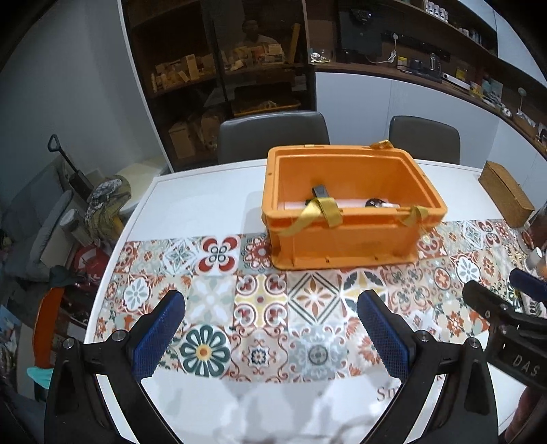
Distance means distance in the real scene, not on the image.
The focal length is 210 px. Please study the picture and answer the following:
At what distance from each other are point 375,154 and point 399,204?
12.1cm

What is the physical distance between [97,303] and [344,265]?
556 millimetres

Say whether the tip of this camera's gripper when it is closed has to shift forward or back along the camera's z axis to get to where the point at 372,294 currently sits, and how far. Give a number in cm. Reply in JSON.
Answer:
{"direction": "back", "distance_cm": 3.0}

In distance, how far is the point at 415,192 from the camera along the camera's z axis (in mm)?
318

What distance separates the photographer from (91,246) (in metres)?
1.187

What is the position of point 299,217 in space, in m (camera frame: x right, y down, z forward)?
(0.036, -0.019, 0.263)

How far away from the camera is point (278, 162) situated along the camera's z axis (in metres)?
0.379

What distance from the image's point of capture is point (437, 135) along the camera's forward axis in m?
0.539

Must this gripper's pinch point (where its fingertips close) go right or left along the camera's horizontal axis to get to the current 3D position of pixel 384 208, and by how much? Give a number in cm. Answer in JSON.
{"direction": "right", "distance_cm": 15.6}

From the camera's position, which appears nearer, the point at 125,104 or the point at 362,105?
the point at 362,105

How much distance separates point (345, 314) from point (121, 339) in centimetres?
32.5

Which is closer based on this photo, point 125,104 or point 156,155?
point 125,104

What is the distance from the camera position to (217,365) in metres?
0.278

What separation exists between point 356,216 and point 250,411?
0.322 meters

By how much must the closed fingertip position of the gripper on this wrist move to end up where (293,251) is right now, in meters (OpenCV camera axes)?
(0.037, -0.003, 0.211)

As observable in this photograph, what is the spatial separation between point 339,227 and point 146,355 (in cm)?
26.8

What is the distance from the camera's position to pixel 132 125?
1.167 meters

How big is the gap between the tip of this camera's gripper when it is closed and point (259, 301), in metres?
0.233

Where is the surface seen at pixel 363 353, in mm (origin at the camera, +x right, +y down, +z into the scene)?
(144, 188, 265)

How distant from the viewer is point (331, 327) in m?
0.302

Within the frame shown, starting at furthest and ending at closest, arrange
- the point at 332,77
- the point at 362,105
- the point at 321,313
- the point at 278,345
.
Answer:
the point at 362,105
the point at 332,77
the point at 321,313
the point at 278,345

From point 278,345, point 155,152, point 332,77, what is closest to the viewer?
point 278,345

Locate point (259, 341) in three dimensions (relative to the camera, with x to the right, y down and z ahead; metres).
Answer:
(-0.019, 0.172, 0.302)

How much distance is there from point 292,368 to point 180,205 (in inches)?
18.91

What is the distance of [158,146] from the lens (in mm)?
1343

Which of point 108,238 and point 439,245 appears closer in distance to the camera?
point 439,245

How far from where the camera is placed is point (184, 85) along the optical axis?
0.810m
